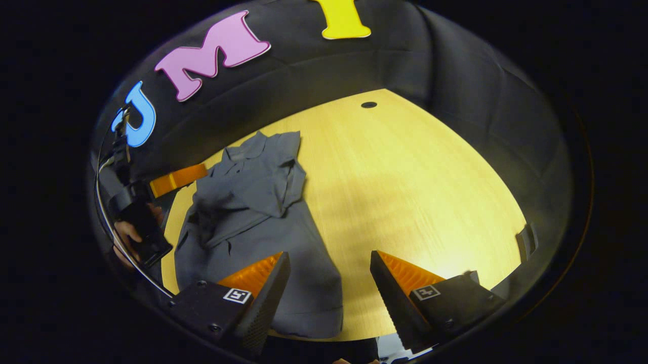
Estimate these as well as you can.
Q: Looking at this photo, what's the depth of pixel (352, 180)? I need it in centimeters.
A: 30.5cm
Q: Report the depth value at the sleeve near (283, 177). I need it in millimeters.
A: 317mm
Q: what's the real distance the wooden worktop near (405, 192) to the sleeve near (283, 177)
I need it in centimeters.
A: 23.0cm
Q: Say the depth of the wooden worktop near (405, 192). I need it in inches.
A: 9.8in
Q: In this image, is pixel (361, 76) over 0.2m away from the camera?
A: Yes
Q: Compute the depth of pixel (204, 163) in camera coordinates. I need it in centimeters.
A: 63.5cm
